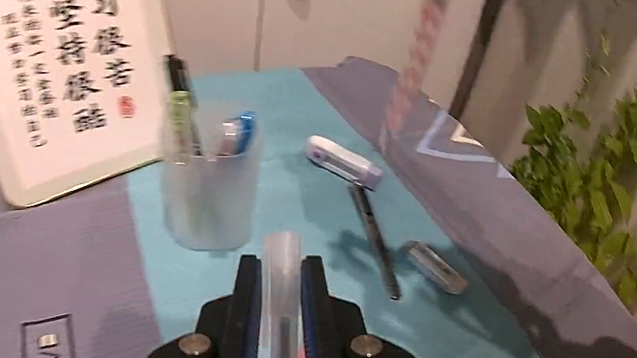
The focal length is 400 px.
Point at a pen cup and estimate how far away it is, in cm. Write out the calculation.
Position in the image: (211, 193)
Opposite edges: (162, 176), (257, 179)
Span in the image = sqrt((257 - 162)**2 + (179 - 176)**2) = 95 px
True span ~ 6.4 cm
Depth = focal length * true span / span in the image = 400 * 6.4 / 95 = 26.9 cm
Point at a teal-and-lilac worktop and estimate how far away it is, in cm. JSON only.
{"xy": [39, 251], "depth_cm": 26.4}
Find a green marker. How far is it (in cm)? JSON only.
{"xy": [181, 109], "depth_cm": 20.9}
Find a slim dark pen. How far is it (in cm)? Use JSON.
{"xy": [376, 244], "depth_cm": 31.5}
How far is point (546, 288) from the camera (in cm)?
28.9
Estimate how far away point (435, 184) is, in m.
0.39
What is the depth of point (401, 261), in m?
0.31
